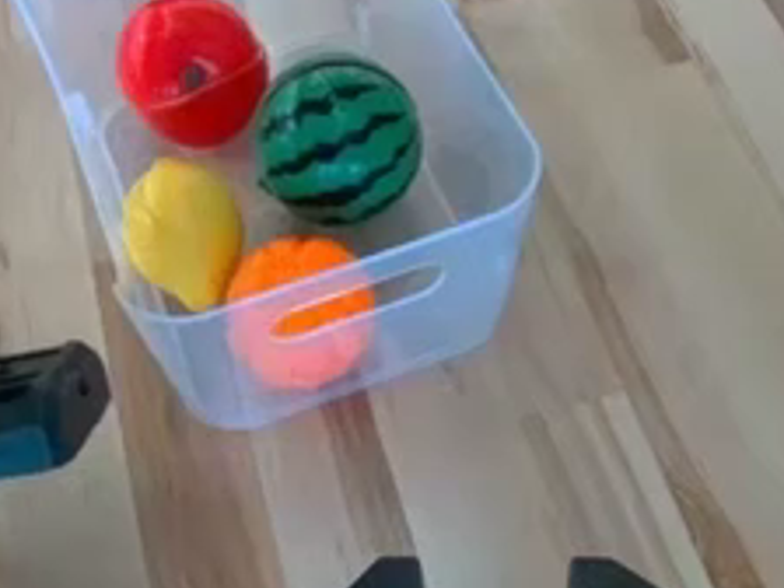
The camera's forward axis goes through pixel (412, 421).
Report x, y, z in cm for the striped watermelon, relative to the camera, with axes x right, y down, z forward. (-2.6, -10.3, 39.6)
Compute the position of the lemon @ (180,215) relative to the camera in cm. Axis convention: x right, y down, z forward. (-7.9, -7.0, 38.9)
